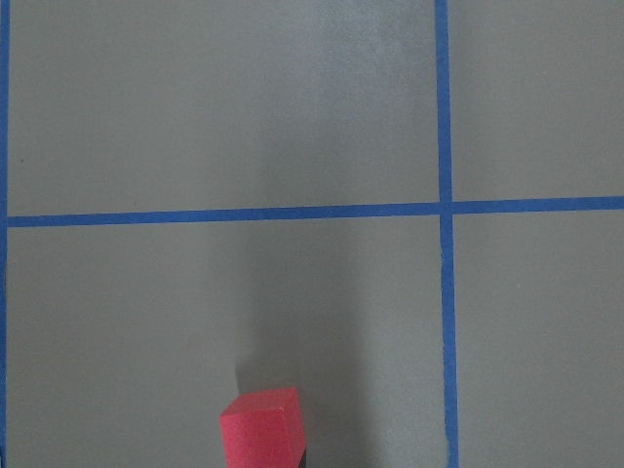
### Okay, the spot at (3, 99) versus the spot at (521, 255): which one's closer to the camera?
The spot at (521, 255).

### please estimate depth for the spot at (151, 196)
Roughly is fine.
40 centimeters.

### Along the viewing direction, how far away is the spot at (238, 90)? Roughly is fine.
39 centimeters.

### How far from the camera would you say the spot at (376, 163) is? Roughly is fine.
37 centimeters.

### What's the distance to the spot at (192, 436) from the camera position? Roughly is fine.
39 centimeters.

